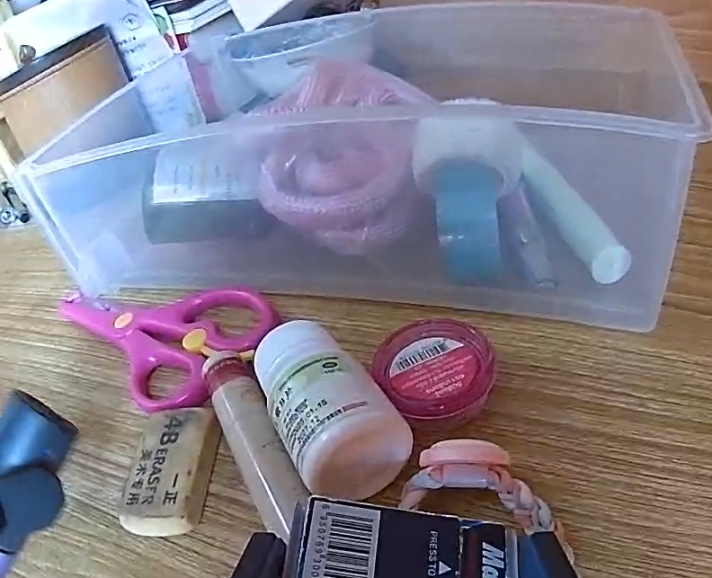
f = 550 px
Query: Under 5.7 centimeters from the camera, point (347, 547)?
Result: no
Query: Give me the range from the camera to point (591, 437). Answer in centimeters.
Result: 14 centimeters
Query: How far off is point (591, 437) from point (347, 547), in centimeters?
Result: 7 centimeters
